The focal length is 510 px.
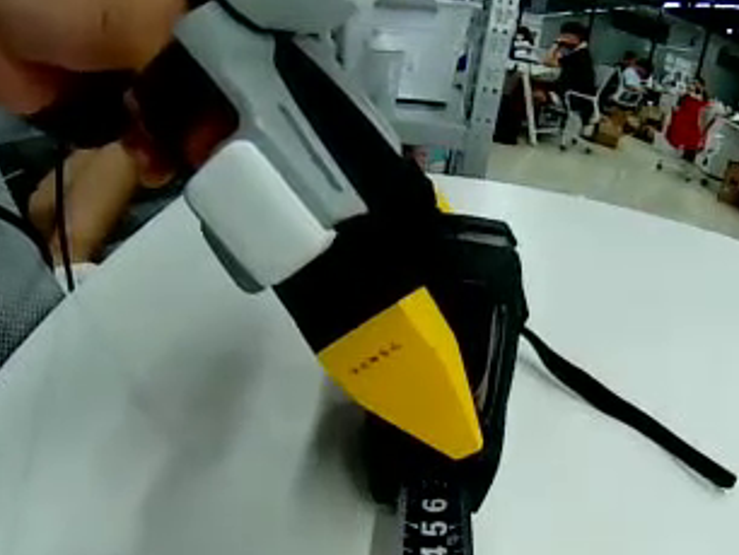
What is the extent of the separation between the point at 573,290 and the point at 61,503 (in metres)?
0.319

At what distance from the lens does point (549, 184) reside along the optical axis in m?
3.116

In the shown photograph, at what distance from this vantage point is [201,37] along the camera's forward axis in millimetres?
107

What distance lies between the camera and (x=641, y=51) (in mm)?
4850

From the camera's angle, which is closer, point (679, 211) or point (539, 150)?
point (679, 211)

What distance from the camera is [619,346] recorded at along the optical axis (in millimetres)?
272

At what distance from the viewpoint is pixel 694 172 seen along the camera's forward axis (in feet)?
13.640

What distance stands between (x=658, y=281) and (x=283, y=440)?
1.044 feet

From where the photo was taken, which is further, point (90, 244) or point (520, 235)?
point (90, 244)

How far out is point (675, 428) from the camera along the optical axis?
21.1 centimetres

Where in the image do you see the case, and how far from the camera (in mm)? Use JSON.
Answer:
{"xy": [476, 312], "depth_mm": 148}

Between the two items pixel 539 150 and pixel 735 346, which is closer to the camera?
pixel 735 346

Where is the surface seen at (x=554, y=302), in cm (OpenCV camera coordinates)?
(11.7, 1.3, 31.0)

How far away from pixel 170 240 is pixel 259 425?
0.716 feet

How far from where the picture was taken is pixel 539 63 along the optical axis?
371.0cm

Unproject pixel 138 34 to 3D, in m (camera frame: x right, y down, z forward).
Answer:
(-0.057, -0.063, 0.107)

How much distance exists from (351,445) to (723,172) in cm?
517.1

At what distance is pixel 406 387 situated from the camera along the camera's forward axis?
5.09 inches
